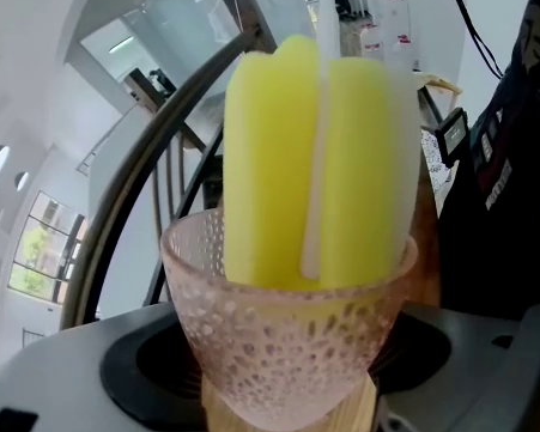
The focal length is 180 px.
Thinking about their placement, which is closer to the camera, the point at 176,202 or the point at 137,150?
the point at 137,150

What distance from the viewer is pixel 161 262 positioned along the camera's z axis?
1.673 ft

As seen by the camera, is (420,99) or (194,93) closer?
(194,93)

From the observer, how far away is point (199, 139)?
2.263m

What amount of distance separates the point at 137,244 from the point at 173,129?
1755 millimetres

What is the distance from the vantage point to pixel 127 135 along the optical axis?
154.4cm

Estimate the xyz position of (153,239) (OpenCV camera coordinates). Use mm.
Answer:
(-1332, 284, 1891)

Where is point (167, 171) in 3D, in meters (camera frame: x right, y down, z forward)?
(-1.232, -0.517, 1.971)

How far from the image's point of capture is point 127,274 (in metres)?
1.593

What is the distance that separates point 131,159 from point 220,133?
398mm

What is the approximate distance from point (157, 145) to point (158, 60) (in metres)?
3.765

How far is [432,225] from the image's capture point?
0.987ft

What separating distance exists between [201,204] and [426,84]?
8.377 feet

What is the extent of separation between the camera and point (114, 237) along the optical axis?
371 mm

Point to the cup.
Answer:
(289, 348)

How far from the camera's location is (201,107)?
10.926 ft

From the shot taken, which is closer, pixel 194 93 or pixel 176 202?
pixel 194 93

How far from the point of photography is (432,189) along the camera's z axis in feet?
1.073
